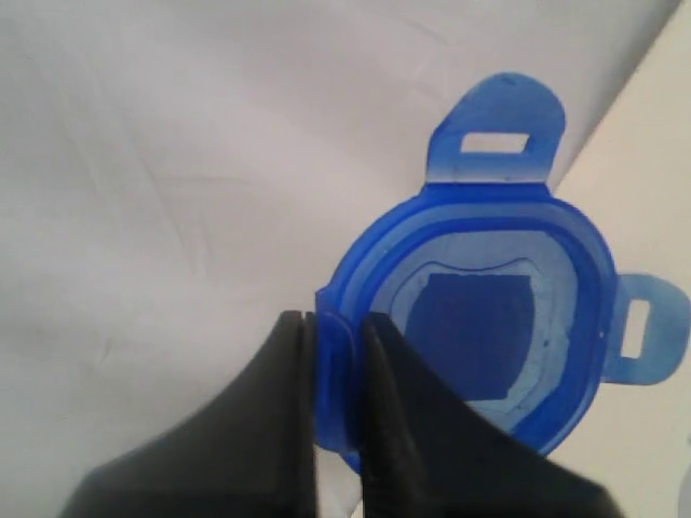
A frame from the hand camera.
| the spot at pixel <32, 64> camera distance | 14.0 inches |
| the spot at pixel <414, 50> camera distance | 17.7 inches |
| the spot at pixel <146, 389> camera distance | 16.1 inches |
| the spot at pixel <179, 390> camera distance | 16.5 inches |
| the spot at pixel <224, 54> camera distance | 15.6 inches |
